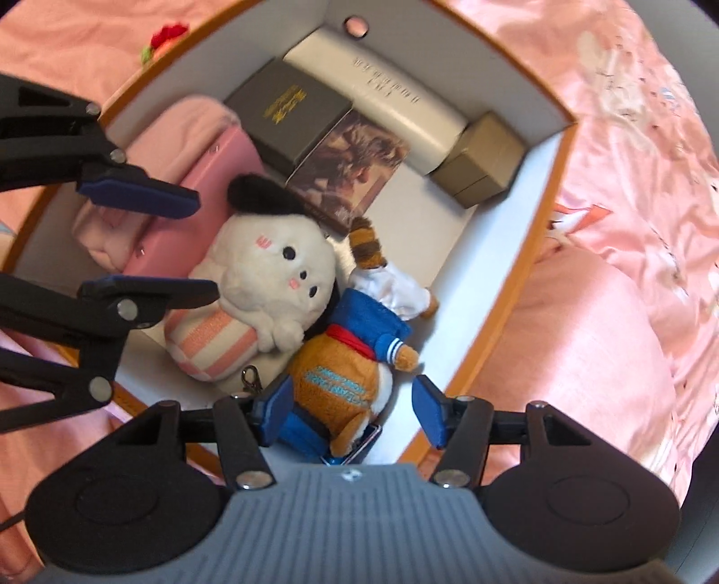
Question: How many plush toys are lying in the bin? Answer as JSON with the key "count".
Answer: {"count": 2}

Question: Which one is deeper in the image, the brown plush seen at <346, 382> or pixel <149, 438>?
Answer: The brown plush seen at <346, 382>

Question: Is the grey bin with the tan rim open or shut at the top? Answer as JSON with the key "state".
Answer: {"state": "open"}

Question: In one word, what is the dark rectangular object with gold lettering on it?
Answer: Box

Question: Find the distance between pixel <562, 381> and the brown plush seen at <346, 382>. [cm]
Answer: 13 centimetres

